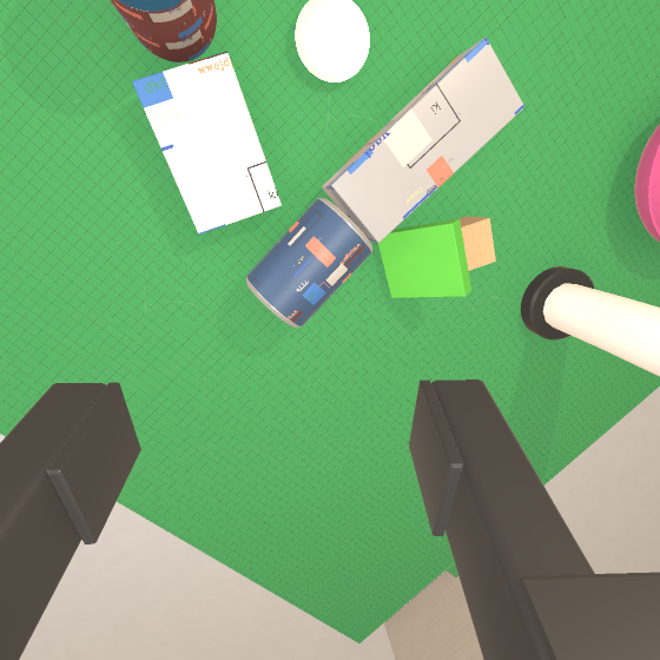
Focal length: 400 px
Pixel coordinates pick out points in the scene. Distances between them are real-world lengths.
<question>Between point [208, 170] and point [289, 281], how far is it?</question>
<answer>12 cm</answer>
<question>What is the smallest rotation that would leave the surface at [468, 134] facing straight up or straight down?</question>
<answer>0 degrees</answer>
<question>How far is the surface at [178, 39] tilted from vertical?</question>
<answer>0 degrees</answer>
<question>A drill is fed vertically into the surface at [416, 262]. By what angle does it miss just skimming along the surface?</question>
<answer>39 degrees</answer>
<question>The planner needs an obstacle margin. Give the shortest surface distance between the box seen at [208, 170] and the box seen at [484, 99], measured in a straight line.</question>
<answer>5 cm</answer>
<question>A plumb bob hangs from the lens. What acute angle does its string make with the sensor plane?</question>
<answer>69 degrees</answer>
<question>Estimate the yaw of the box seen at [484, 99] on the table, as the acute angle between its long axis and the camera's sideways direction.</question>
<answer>42 degrees</answer>
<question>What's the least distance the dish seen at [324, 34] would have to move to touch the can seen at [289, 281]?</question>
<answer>10 cm</answer>
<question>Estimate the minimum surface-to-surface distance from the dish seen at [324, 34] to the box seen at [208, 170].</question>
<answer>6 cm</answer>
